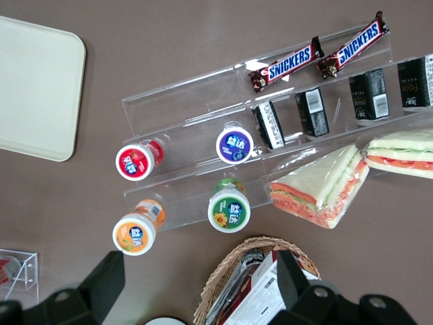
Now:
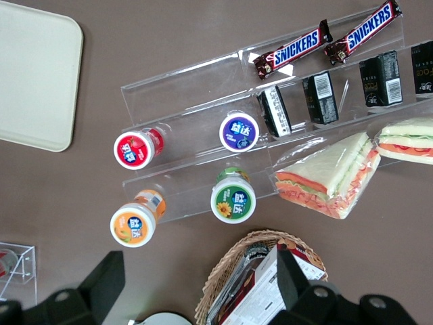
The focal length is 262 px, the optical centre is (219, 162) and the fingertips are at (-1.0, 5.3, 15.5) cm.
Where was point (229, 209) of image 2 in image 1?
[225, 219]
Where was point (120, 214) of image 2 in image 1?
[122, 224]
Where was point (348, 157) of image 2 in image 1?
[337, 170]
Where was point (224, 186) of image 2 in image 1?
[220, 198]
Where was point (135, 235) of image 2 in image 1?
[136, 244]
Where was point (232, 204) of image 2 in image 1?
[228, 214]
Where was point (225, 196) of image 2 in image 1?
[221, 207]
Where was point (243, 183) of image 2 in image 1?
[238, 195]
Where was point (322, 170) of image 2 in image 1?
[312, 182]
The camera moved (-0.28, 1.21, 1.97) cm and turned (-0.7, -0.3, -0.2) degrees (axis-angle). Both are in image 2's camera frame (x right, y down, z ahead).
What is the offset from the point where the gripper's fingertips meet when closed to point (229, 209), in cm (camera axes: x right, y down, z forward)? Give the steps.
Match in image 1: (225, 219)
Lens distortion: small
Corrected for the turn = (225, 219) rotated by (0.7, 0.3, 0.2) degrees = (226, 216)
Disparity in y = 216 - 209 = 7 px, too small to triangulate
Depth: about 31.9 cm
Right of the camera = (x - centre x) * depth / focal length = (229 - 219) * 31.9 / 262 = 1.2 cm
Down from the camera = (y - centre y) * depth / focal length = (209 - 162) * 31.9 / 262 = 5.7 cm
Offset = (right, down, depth) - fingertips = (1.2, 5.7, 31.9) - (-1.0, 5.3, 15.5) = (2.2, 0.4, 16.4) cm
Is that point where the fingertips would close? no
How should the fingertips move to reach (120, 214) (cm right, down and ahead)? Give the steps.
Match in image 1: (122, 224)
Lens distortion: small
Corrected for the turn = (122, 224) rotated by (0.7, 0.3, 0.2) degrees = (124, 220)
Disparity in y = 220 - 214 = 6 px, too small to triangulate
Depth: about 32.4 cm
Right of the camera: about -12.4 cm
Down from the camera: about 6.5 cm
Offset = (right, down, depth) - fingertips = (-12.4, 6.5, 32.4) - (-1.0, 5.3, 15.5) = (-11.4, 1.2, 16.9) cm
Is that point where the fingertips would close? no
